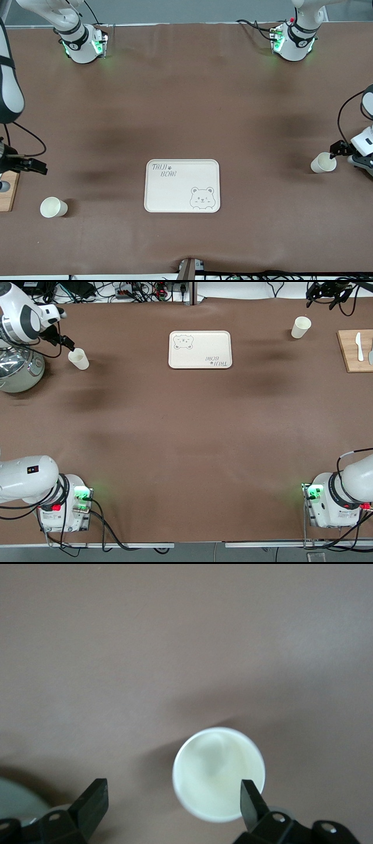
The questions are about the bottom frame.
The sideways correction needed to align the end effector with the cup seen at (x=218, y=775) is 0.047 metres right.
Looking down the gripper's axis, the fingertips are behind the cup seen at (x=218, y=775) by 0.103 metres.
